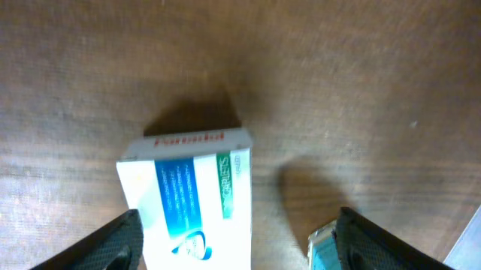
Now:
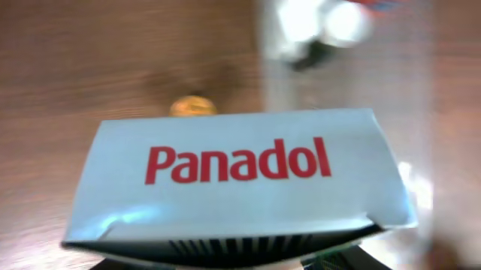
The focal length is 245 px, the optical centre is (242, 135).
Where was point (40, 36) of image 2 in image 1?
[25, 16]
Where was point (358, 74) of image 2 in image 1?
out of view
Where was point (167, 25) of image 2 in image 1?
[346, 69]
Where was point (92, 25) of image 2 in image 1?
[172, 23]
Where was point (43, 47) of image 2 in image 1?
[34, 49]
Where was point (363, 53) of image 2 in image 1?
out of view
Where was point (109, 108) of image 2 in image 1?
hidden
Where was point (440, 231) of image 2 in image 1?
out of view
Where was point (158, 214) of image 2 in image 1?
moved
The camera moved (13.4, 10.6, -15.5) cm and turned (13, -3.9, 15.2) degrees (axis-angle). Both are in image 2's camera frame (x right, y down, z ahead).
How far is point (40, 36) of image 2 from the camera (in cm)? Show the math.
Match in image 1: (25, 16)
Lens distortion: small
Corrected for the turn = (25, 16) rotated by (-13, 3.9, -15.2) degrees = (49, 134)
Shift in y = 134 - 36 = 98 px
Pixels from centre = 134 - 135 = -1 px
Depth = (focal length × move down - pixels from centre × move ahead) / shift = (245 × 10.6 - (-1) × (-15.5)) / 98 = (2597 - 15.5) / 98 = 2581.5 / 98 = 26.3 cm
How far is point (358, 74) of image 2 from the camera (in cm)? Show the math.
Match in image 1: out of view, so can't triangulate
Depth ≈ 30.6 cm
